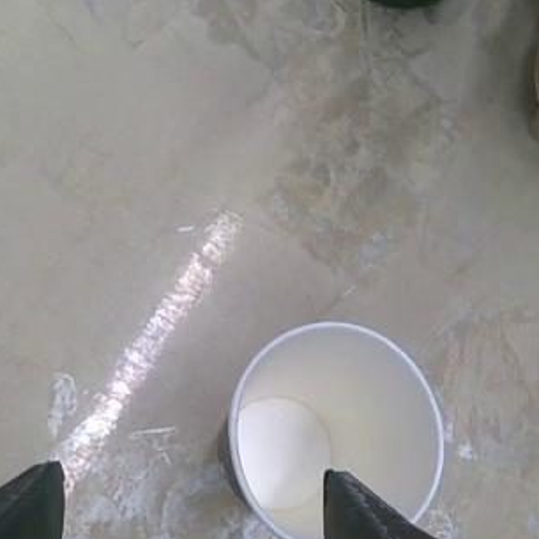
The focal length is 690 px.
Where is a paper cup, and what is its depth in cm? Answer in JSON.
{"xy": [333, 396], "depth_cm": 35.0}
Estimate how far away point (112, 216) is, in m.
0.383
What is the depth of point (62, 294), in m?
0.370
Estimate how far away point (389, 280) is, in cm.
40.3
